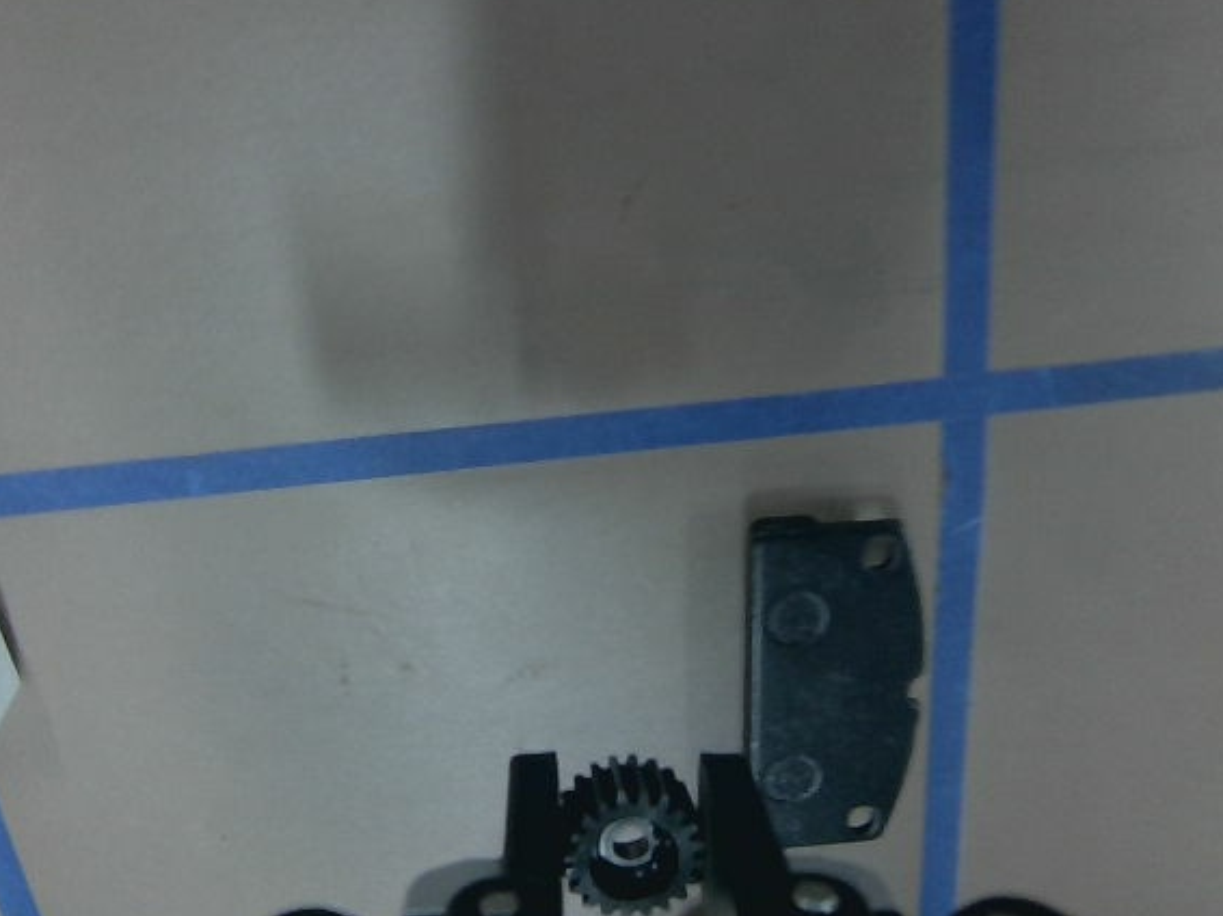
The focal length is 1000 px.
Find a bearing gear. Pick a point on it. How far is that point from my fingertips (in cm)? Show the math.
Where the fingertips would meet: at (627, 817), depth ≈ 16.0 cm
Bearing gear: at (610, 873), depth ≈ 12.3 cm
Forward = object depth − fingertip depth = 12.3 − 16.0 = -3.7 cm
Right of the fingertips ≈ -0.5 cm
Down from the fingertips ≈ -0.6 cm
Straight-line distance = √(forward² + right² + down²) = √((-3.7)² + (-0.5)² + (-0.6)²) = 3.8 cm
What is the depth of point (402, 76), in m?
0.193
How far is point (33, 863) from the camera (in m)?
0.255
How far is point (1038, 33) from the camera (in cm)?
19.7
